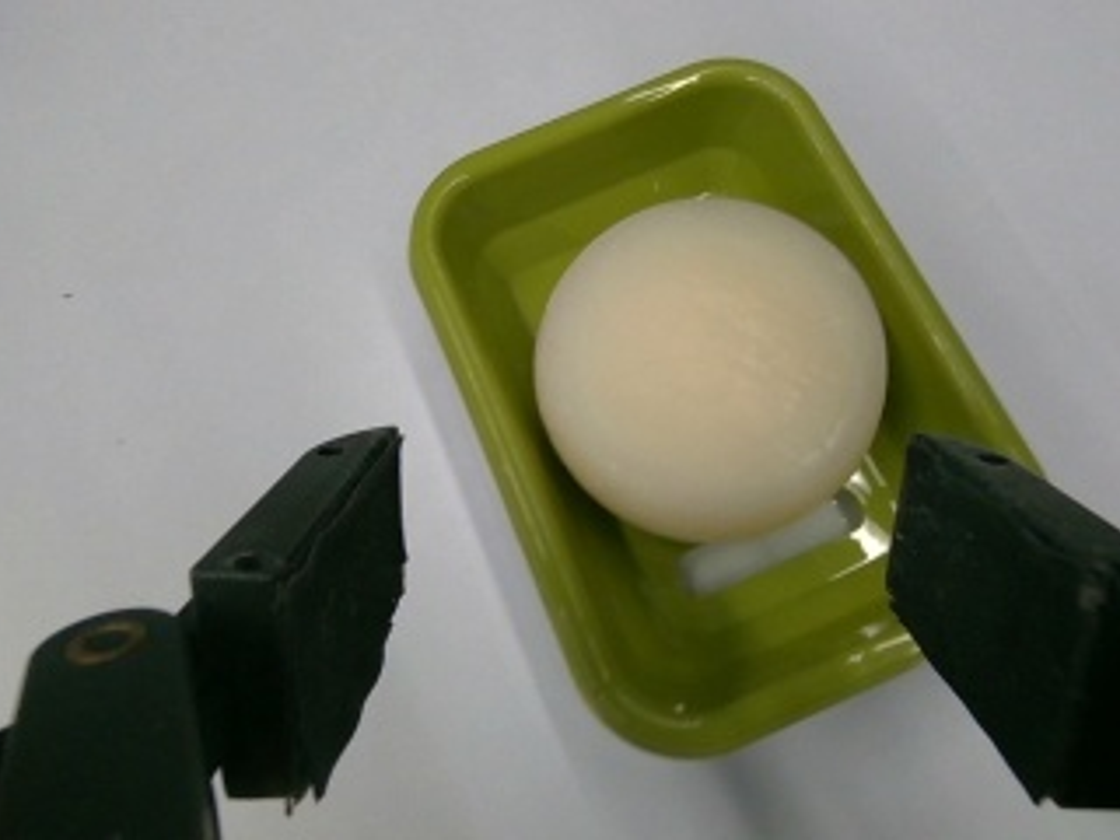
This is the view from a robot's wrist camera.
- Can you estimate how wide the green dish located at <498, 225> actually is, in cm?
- Probably around 9 cm.
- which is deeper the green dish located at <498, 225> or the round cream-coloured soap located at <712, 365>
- The more distant is the green dish.
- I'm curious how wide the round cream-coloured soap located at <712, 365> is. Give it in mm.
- About 64 mm.
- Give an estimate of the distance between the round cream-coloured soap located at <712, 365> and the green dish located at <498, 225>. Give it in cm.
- Roughly 7 cm in a straight line.
